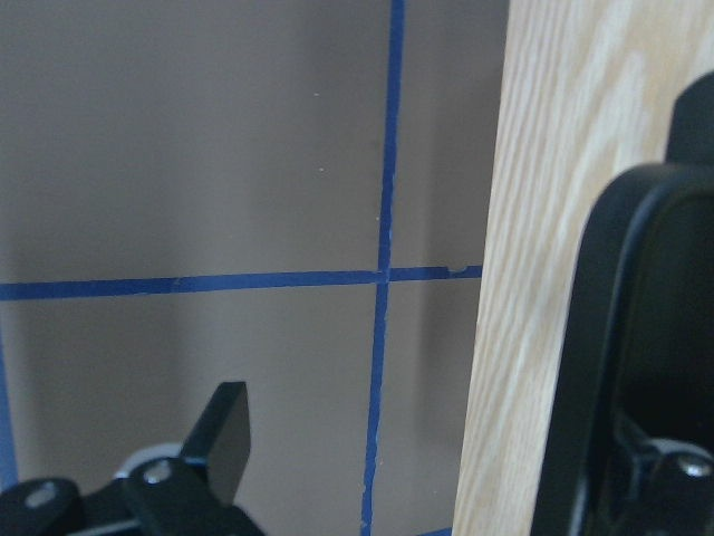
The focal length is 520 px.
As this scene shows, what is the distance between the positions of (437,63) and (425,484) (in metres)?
0.32

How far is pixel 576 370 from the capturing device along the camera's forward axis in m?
0.12

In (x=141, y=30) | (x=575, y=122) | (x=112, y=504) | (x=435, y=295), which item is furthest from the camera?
(x=435, y=295)

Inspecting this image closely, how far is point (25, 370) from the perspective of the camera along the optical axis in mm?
295

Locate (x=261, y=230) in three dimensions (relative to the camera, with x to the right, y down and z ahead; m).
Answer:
(-0.065, -0.022, 0.324)

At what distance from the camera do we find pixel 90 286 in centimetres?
29.7

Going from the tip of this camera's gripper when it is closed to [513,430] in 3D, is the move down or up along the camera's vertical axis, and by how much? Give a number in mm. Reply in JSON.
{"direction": "down", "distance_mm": 34}

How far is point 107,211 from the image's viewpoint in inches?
11.44

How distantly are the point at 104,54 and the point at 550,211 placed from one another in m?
0.24

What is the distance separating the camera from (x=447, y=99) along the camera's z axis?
34.9 centimetres

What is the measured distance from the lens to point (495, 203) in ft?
0.76

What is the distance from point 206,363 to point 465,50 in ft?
0.87

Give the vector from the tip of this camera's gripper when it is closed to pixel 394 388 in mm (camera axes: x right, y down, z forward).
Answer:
(9, 52, 229)

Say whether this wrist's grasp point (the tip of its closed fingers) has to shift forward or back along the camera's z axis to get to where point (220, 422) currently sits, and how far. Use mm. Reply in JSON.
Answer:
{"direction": "back", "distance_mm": 39}

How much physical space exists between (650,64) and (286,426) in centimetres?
30.1

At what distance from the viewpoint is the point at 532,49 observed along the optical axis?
210 millimetres

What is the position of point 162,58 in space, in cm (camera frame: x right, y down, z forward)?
(-11.1, -11.3, 28.3)

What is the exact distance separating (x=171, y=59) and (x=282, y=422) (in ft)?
0.79

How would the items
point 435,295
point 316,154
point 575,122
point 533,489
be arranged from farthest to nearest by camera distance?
1. point 435,295
2. point 316,154
3. point 533,489
4. point 575,122

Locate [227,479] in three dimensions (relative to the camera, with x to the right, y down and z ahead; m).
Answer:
(-0.032, 0.049, 0.121)

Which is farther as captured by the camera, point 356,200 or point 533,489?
point 356,200

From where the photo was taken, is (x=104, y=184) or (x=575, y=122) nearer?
(x=575, y=122)

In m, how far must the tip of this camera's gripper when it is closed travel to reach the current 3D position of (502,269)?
0.09

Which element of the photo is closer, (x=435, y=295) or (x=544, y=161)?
(x=544, y=161)

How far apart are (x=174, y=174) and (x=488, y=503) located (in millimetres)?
241

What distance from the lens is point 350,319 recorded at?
362 millimetres

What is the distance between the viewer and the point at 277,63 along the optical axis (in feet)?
1.00
